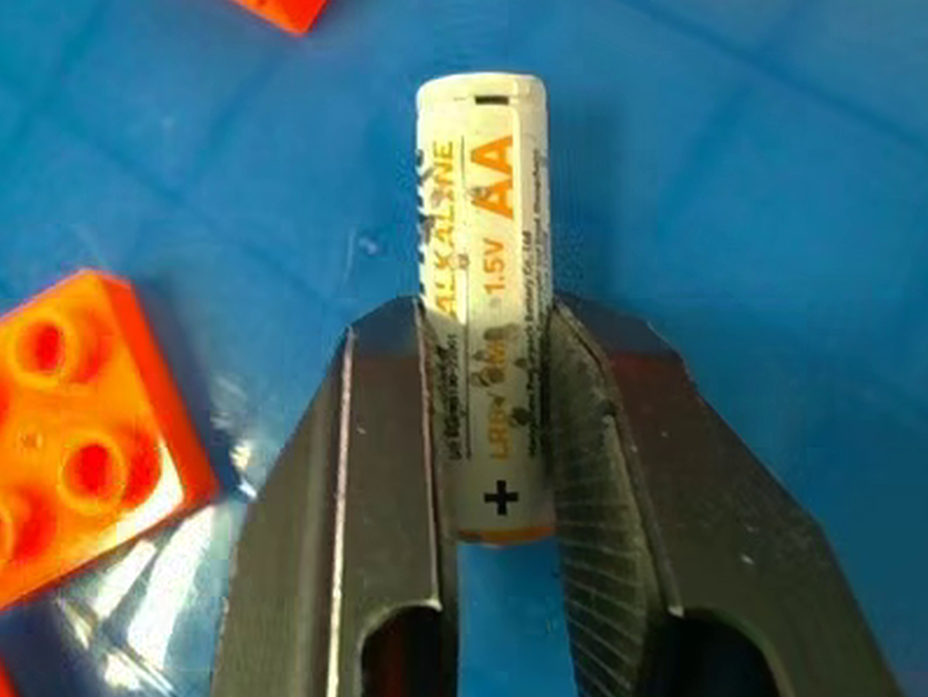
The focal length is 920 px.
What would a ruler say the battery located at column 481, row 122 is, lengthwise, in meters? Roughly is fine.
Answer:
Around 0.05 meters
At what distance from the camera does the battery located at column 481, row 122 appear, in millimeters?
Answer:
Around 101 millimeters
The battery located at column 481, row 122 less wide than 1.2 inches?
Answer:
Yep
